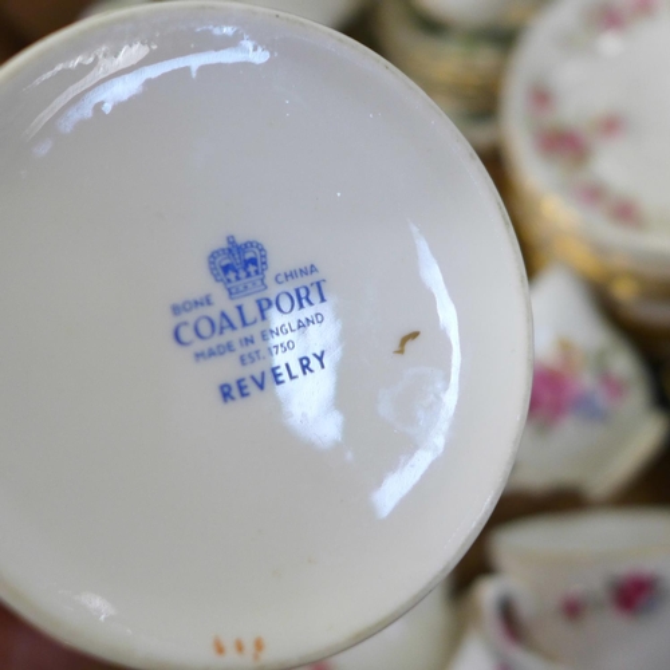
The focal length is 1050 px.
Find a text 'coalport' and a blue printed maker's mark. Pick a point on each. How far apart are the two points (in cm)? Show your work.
Text 'coalport': at (248, 314), depth ~ 12.7 cm
Blue printed maker's mark: at (253, 320), depth ~ 12.7 cm
Difference in the image plane ~ 0.1 cm
Depth difference = 12.7 - 12.7 = 0.0 cm
Straight-line distance = sqrt(difference in the image plane**2 + depth difference**2) = sqrt(0.1**2 + 0.0**2) = 0.1 cm
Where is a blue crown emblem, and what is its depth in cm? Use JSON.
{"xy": [240, 267], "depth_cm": 12.6}
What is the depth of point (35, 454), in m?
0.124
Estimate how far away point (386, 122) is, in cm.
12.6
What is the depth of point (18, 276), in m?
0.122
